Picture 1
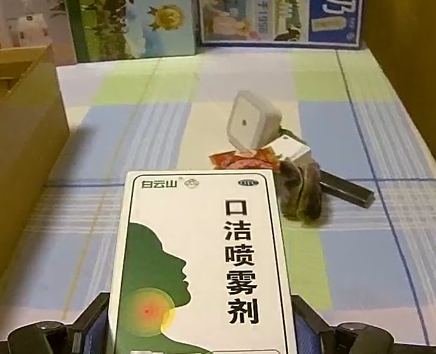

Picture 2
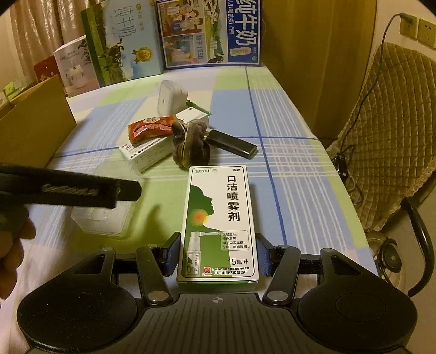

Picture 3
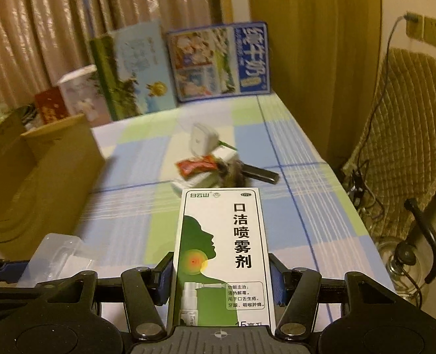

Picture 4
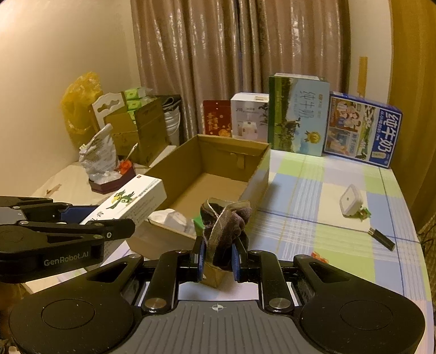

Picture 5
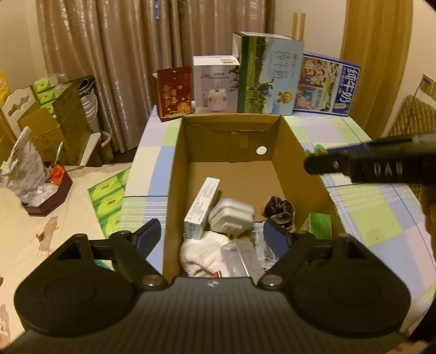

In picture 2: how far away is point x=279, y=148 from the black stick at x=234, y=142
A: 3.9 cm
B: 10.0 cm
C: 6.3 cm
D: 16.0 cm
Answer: C: 6.3 cm
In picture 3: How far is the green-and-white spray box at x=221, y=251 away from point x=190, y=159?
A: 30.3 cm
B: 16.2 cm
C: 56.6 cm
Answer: A: 30.3 cm
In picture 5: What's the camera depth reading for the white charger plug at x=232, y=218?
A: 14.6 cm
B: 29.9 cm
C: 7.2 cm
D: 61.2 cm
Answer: B: 29.9 cm
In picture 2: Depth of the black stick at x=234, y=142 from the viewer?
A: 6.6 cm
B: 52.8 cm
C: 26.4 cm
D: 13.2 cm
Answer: C: 26.4 cm
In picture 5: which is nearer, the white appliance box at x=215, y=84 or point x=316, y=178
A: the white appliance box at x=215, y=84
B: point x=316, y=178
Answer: B: point x=316, y=178
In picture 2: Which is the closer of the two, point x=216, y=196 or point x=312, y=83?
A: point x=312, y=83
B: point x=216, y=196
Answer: B: point x=216, y=196
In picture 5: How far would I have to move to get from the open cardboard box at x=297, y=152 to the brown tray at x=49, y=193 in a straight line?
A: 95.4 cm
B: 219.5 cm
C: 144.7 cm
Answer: A: 95.4 cm
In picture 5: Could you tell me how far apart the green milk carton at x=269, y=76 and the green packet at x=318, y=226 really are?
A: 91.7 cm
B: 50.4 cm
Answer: B: 50.4 cm
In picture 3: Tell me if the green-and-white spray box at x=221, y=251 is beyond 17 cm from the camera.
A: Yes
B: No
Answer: B: No
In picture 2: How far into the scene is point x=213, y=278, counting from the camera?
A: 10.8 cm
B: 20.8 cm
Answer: A: 10.8 cm
